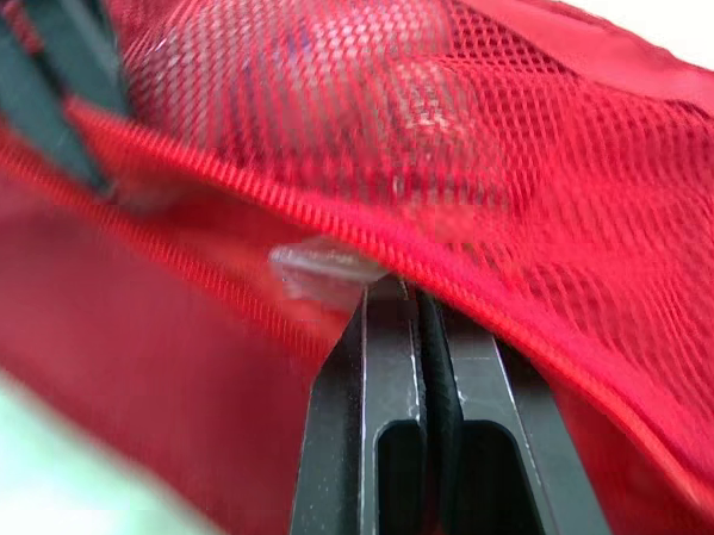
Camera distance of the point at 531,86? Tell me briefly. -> The depth of the point at 531,86 is 114 mm.
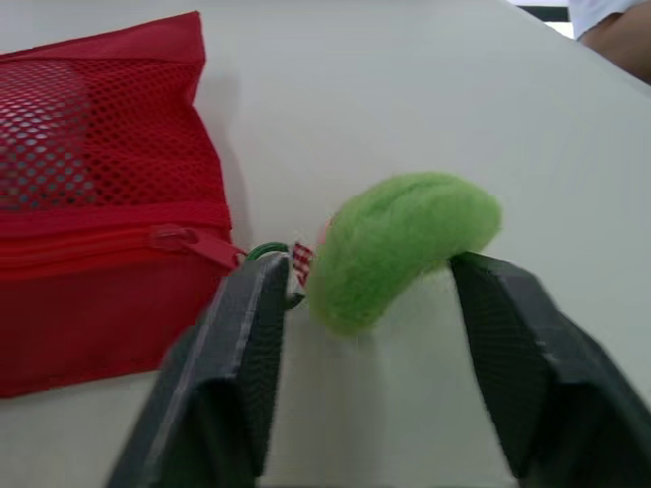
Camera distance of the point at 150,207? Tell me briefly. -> The depth of the point at 150,207 is 136 mm.
